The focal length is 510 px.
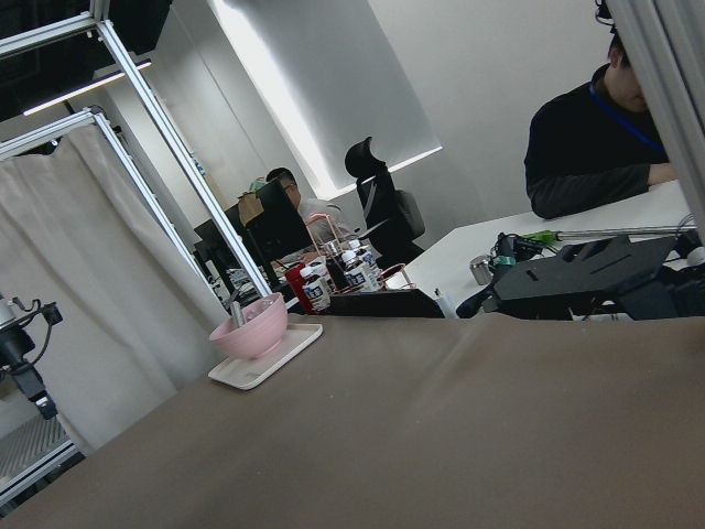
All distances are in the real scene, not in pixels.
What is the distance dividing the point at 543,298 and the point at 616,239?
14.8 cm

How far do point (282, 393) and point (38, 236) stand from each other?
1277 mm

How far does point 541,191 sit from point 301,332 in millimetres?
725

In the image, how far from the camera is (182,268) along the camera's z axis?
1871mm

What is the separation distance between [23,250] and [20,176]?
0.830 ft

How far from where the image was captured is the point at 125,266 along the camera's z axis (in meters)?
1.853

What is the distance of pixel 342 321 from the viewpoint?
1124mm

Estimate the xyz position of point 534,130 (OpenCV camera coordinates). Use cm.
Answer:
(49.7, -36.3, 139.9)

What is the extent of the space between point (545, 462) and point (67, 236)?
1797mm

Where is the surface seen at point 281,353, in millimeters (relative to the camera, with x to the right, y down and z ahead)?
(-162, 202, 1139)

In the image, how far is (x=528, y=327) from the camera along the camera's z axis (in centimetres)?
66.6

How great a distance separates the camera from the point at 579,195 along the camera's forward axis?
4.118 ft

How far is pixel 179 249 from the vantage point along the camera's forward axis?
6.225 feet

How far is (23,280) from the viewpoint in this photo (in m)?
1.706

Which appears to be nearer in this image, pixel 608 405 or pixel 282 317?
pixel 608 405

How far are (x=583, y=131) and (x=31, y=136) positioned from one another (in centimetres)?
178.1

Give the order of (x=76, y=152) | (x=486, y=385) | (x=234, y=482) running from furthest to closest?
(x=76, y=152), (x=234, y=482), (x=486, y=385)

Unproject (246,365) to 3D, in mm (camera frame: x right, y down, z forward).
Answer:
(-253, 241, 1198)

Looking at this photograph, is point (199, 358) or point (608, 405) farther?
point (199, 358)

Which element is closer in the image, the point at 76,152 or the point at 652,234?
the point at 652,234

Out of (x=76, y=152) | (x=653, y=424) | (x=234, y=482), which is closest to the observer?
(x=653, y=424)

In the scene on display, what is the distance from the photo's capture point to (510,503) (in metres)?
0.424

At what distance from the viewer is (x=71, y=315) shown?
5.756 feet
